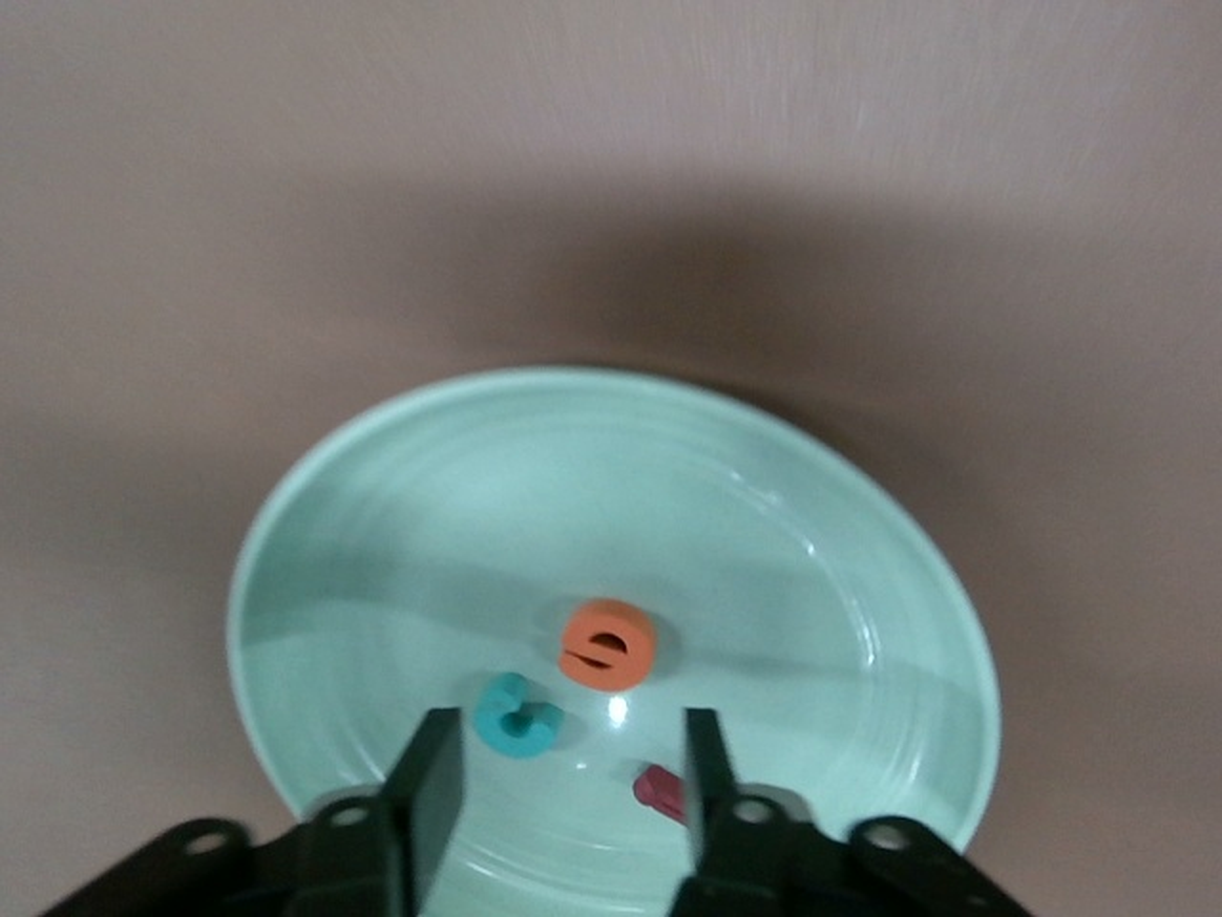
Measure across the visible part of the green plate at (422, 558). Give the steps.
Real size ~ 18.7 cm
Opposite edges: (229, 649), (979, 633)
Size in the image = sqrt((979 - 229)**2 + (649 - 633)**2) = 750 px
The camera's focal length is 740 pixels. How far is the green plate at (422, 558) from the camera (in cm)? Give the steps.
Depth = focal length * real size / size in the image = 740 * 18.7 / 750 = 18.5 cm
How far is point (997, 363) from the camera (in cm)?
16.4
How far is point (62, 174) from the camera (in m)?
0.18
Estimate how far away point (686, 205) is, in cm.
16.1
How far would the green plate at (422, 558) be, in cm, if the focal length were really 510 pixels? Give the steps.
Depth = focal length * real size / size in the image = 510 * 18.7 / 750 = 12.7 cm
